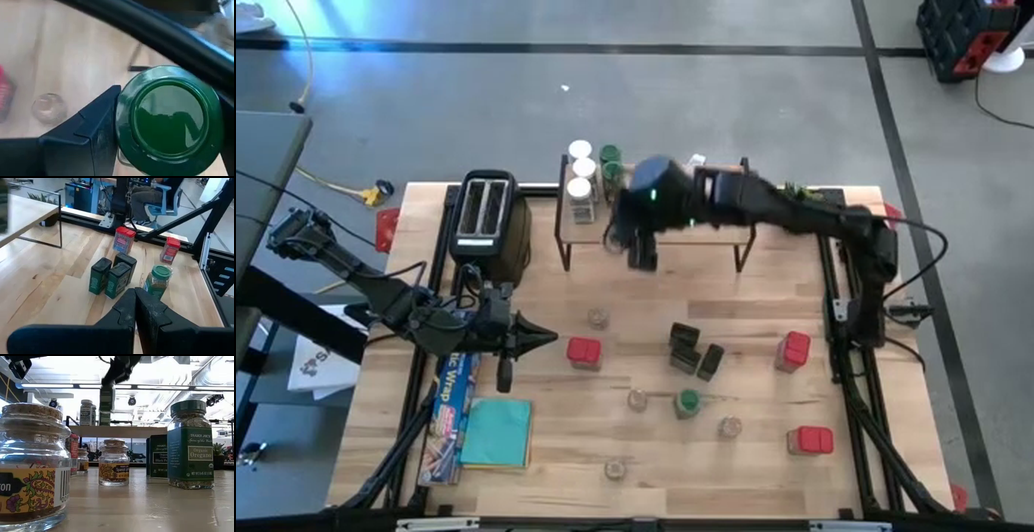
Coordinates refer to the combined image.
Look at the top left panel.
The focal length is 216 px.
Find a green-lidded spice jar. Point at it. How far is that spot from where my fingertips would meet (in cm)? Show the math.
Where the fingertips would meet: pixel (166, 94), depth ≈ 10.9 cm
Green-lidded spice jar: pixel (169, 120), depth ≈ 8.1 cm
Ahead = object depth - fingertip depth = 8.1 - 10.9 = -2.8 cm
Right of the fingertips ≈ -0.2 cm
Down from the fingertips ≈ 0.5 cm
Total distance = √(ahead² + right² + down²) = √((-2.8)² + (-0.2)² + 0.5²) = 2.9 cm
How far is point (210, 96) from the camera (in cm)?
8.3
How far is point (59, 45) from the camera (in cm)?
39.4
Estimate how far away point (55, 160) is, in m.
0.041
